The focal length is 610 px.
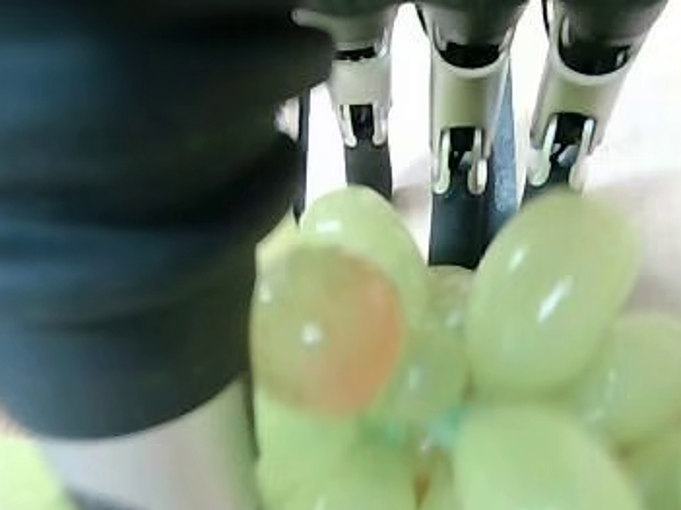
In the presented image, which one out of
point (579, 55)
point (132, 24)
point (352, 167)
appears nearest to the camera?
point (132, 24)

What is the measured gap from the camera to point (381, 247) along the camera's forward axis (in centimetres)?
11.7

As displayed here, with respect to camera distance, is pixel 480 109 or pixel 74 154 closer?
pixel 74 154

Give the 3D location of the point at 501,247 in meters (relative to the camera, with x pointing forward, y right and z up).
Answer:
(0.102, 0.027, 0.001)

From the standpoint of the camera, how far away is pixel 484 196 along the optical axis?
16.1cm

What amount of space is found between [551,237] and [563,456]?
1.37 inches

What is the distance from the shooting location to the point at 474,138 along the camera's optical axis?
0.491ft

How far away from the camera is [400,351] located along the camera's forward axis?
95 mm

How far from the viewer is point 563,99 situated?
125 millimetres

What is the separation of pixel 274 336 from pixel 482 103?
8.2 centimetres

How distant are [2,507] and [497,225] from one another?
0.409 feet

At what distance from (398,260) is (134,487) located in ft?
0.218

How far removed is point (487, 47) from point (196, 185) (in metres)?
0.092

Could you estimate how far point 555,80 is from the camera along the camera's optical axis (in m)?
0.123

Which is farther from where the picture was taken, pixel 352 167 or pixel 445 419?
pixel 352 167

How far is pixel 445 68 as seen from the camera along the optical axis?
13.5 centimetres

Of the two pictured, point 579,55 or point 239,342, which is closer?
point 239,342

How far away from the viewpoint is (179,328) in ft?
0.188

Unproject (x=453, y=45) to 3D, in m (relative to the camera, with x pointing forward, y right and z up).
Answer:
(0.128, 0.023, 0.041)

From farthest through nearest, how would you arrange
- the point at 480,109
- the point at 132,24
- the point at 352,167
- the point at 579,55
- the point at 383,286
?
the point at 352,167 > the point at 480,109 > the point at 579,55 > the point at 383,286 > the point at 132,24

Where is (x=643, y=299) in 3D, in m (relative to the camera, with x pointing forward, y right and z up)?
(0.122, 0.062, -0.009)

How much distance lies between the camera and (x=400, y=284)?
112 millimetres

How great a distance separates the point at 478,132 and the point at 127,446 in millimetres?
113
